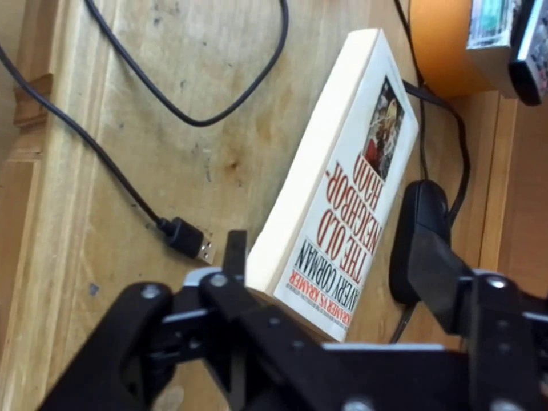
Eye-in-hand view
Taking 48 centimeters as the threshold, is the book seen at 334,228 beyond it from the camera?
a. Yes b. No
b. No
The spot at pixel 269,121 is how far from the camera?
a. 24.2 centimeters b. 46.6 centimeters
a. 24.2 centimeters
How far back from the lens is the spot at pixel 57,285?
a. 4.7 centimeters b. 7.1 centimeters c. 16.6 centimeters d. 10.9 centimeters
c. 16.6 centimeters
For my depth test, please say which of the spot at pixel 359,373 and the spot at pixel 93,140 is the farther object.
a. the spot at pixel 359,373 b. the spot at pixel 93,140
b. the spot at pixel 93,140
